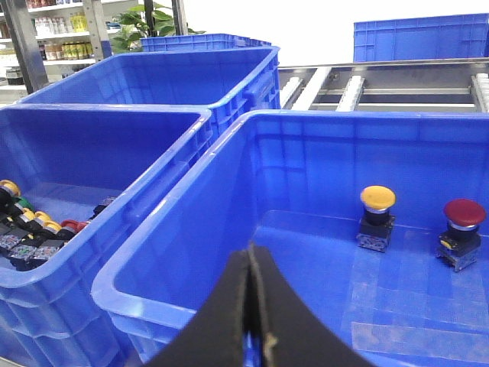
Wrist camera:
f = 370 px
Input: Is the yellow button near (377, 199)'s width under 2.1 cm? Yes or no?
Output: no
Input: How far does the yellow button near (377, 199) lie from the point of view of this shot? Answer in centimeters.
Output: approximately 41.4 cm
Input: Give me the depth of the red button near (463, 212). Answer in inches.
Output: approximately 14.9 in
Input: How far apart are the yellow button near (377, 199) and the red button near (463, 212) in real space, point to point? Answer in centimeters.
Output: approximately 8.2 cm
